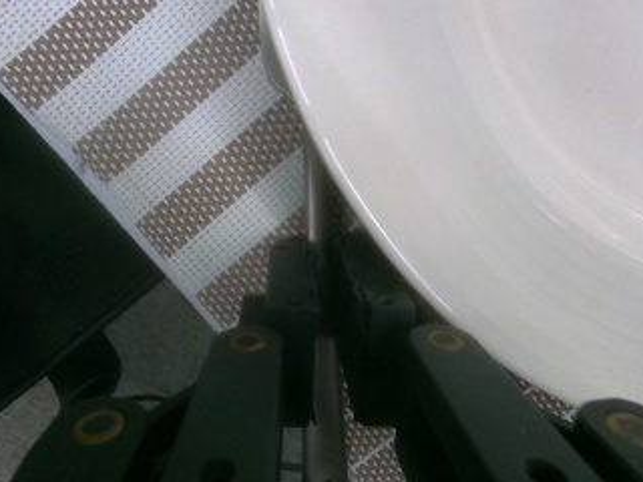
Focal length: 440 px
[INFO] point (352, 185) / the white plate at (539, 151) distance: 52 mm
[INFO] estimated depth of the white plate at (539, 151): 98 mm
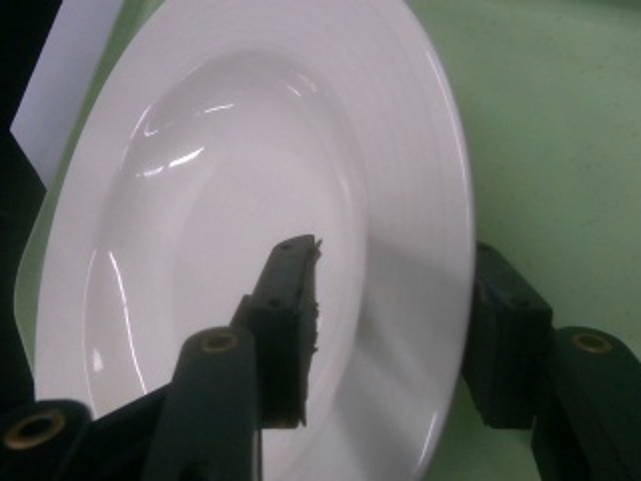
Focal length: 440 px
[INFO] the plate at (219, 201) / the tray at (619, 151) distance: 142 mm
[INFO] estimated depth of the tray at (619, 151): 98 mm
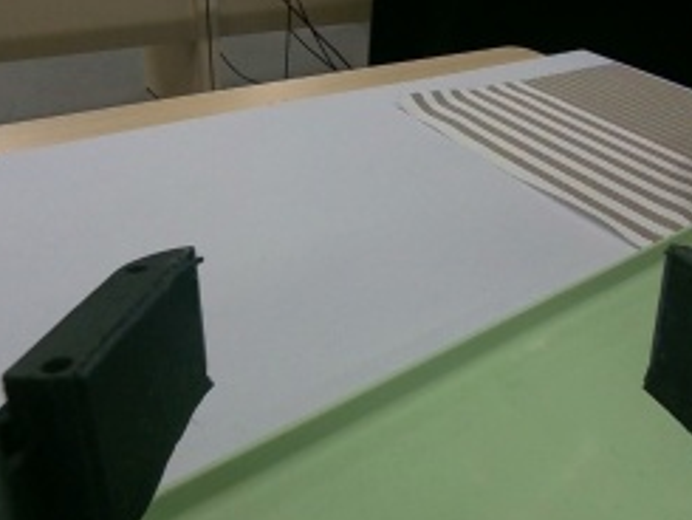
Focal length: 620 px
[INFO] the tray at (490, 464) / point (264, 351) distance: 108 mm
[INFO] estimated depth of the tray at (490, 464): 226 mm
